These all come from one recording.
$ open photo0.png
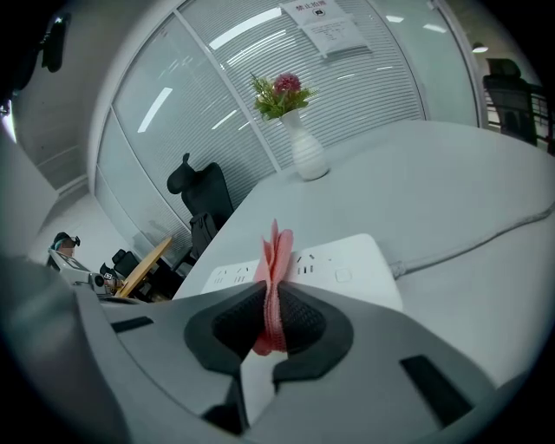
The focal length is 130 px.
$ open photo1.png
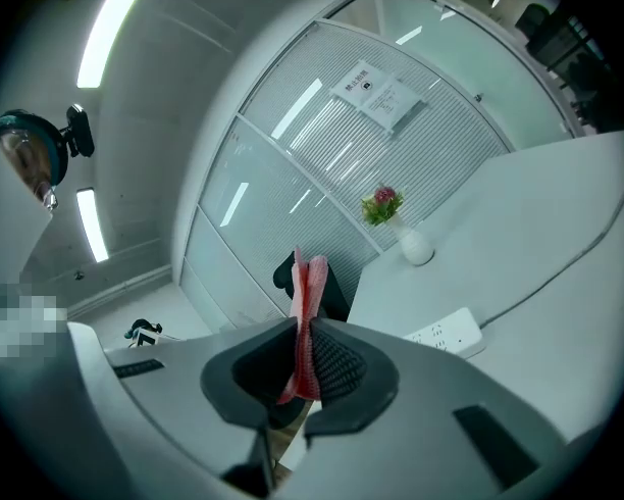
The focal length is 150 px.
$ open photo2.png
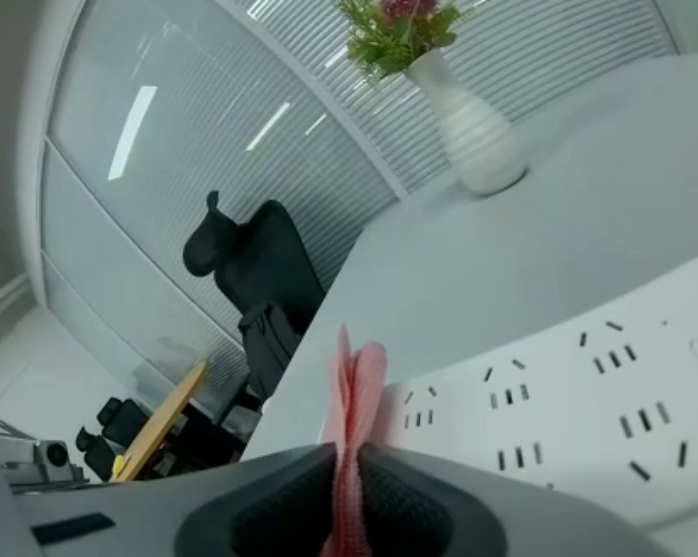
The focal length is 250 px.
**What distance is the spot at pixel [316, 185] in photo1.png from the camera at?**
1.008 meters

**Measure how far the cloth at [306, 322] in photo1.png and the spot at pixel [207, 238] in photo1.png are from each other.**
2.075 meters

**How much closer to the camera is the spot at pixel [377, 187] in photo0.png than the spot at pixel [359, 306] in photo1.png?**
0.423 meters

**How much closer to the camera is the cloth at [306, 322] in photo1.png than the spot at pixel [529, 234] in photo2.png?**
0.109 meters

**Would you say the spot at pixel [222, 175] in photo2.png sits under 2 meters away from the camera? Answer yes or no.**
Yes

